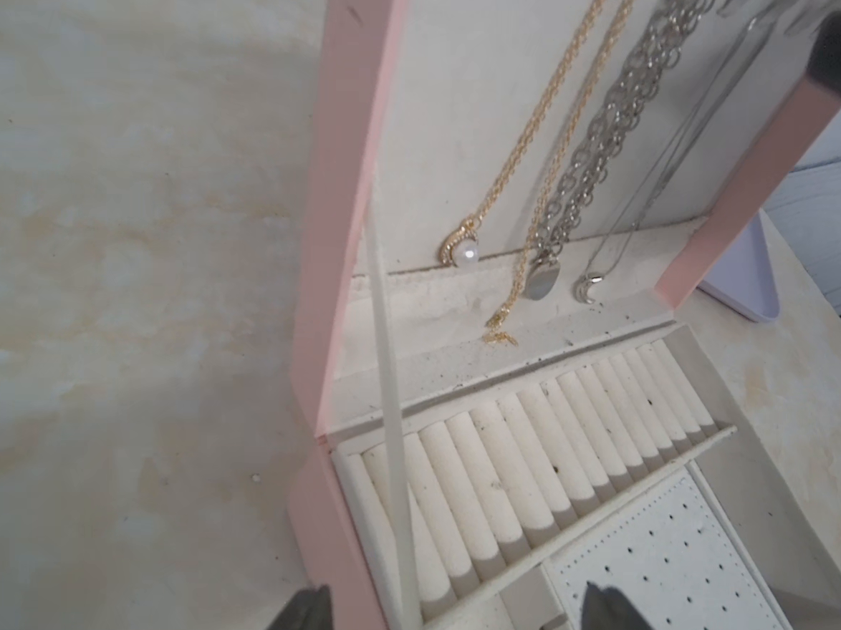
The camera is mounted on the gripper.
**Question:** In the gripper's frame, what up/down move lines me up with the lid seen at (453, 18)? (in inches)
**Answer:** 3.8 inches up

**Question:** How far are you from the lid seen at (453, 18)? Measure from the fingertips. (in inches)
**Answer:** about 4.5 inches

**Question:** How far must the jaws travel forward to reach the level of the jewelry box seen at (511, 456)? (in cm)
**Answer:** about 9.6 centimeters

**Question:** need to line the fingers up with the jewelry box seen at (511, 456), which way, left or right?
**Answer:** right

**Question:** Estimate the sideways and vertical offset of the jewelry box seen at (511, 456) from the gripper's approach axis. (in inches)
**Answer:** 1.1 inches right and 1.9 inches down

